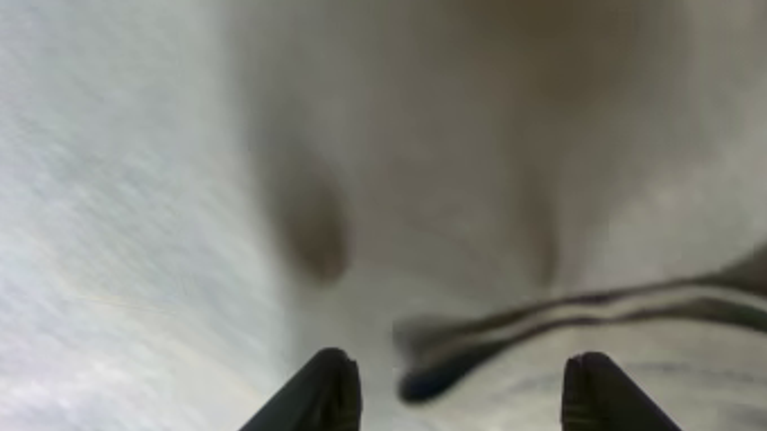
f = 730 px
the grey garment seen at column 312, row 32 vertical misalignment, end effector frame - up: 1.7 in
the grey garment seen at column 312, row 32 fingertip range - 1.9 in
